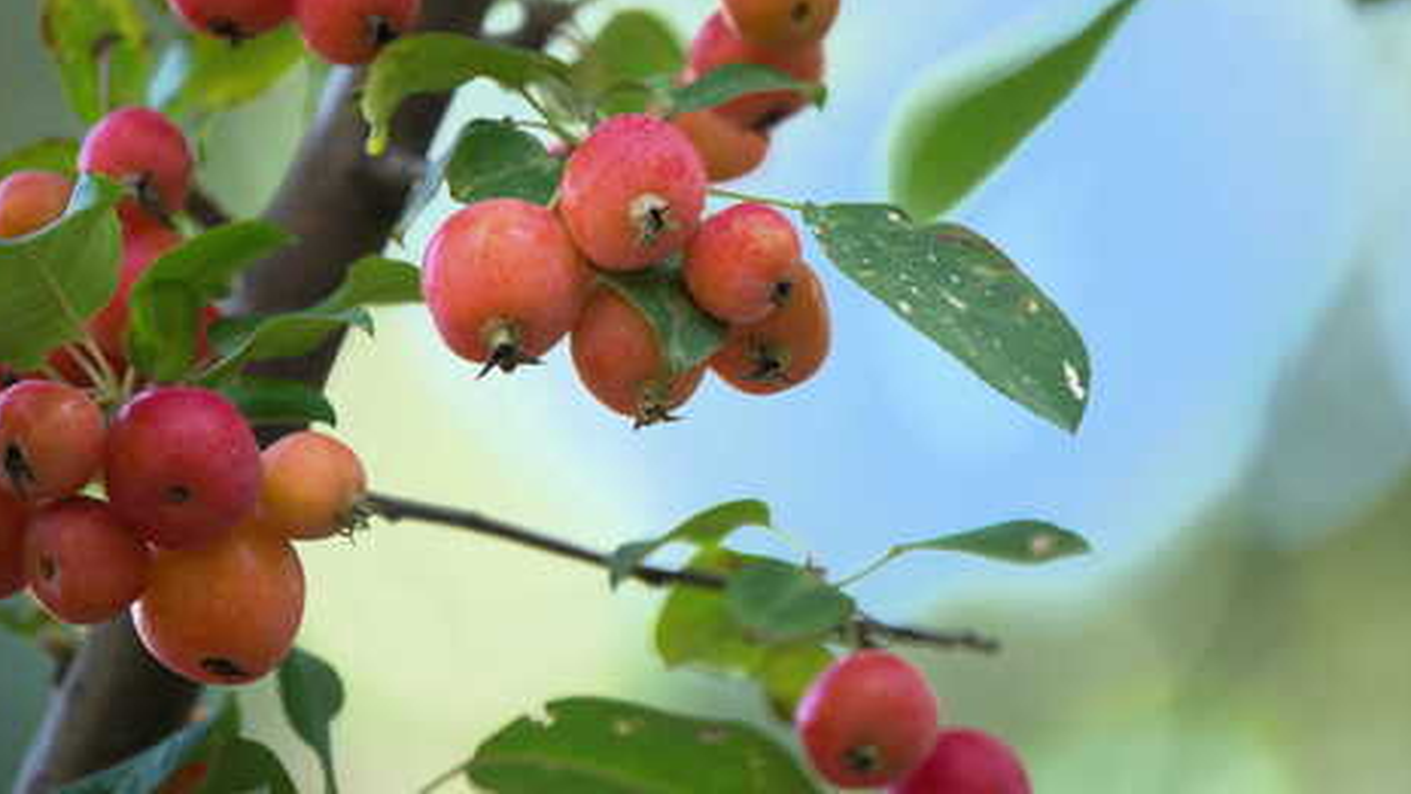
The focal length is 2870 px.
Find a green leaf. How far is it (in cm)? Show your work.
Pixel: (962, 302)
Opposite edges: (810, 205), (1087, 393)
Span in pixels = sqrt((1087 - 810)**2 + (393 - 205)**2) = 335 px
Real span ~ 5.1 cm
Distance from the camera = focal length * real span / span in pixels = 2870 * 5.1 / 335 = 43.7 cm
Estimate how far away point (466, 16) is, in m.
0.548
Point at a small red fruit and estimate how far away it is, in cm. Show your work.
Pixel: (503, 281)
Opposite edges: (500, 199), (509, 369)
Span in pixels = sqrt((509 - 500)**2 + (369 - 199)**2) = 170 px
Real span ~ 2.6 cm
Distance from the camera = focal length * real span / span in pixels = 2870 * 2.6 / 170 = 43.9 cm
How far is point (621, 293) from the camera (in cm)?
44.2
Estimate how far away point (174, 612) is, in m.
0.448
